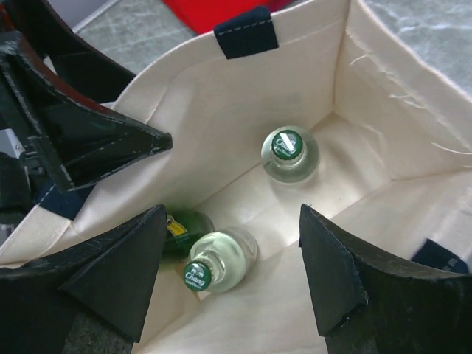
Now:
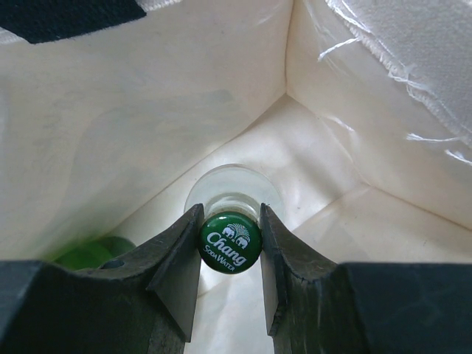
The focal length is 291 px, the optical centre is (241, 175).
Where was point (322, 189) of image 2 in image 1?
[359, 185]
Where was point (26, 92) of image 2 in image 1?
[209, 83]
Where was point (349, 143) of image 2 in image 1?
[380, 147]
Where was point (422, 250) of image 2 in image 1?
[421, 192]
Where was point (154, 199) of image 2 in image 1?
[228, 186]
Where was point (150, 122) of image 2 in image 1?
[249, 114]
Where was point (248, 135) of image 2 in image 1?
hidden
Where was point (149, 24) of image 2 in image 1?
[277, 51]
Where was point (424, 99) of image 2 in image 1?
[397, 80]
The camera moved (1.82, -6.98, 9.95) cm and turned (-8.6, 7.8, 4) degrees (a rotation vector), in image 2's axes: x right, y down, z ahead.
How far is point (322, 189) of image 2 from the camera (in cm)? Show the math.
Same point in image 1: (359, 185)
Lens distortion: small
Without the rotation = (359, 185) rotated by (8.6, -7.8, -4) degrees = (315, 135)
Disparity in y = 135 - 189 = -54 px
Pixels from centre = 135 - 175 = -40 px
Depth = (focal length × move down - pixels from centre × move ahead) / disparity = (291 × (-6.98) - (-40) × 9.95) / (-54) = (-2031.18 - (-398)) / (-54) = -1633.18 / (-54) = 30.2 cm
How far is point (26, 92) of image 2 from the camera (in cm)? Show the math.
Same point in image 1: (209, 83)
Lens distortion: small
Without the rotation = (209, 83) rotated by (8.6, -7.8, -4) degrees = (156, 33)
Disparity in x = 156 - 26 = 130 px
Pixels from centre = 156 - 241 = -85 px
Depth = (focal length × move right - pixels from centre × move ahead) / disparity = (291 × 1.82 - (-85) × 9.95) / 130 = (529.62 - (-845.75)) / 130 = 1375.37 / 130 = 10.6 cm
